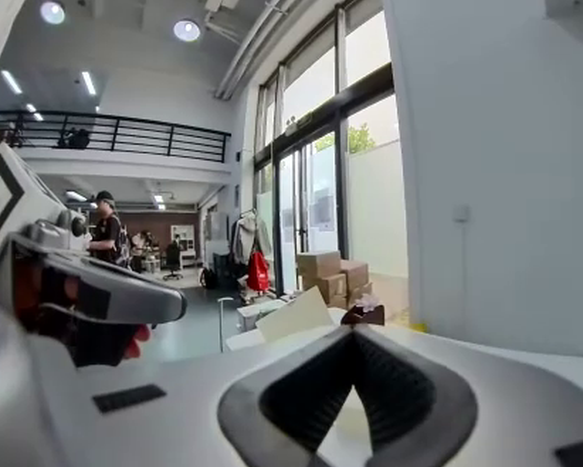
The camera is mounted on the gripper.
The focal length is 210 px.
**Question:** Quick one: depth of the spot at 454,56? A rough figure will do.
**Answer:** 84 cm.

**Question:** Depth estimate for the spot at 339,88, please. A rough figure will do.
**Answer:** 220 cm.

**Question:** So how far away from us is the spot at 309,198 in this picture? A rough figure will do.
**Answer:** 277 cm.

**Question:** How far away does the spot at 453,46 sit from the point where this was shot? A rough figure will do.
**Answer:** 83 cm.

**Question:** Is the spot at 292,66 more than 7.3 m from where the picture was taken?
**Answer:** No.

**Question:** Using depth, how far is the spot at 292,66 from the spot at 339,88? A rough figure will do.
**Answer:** 198 cm.

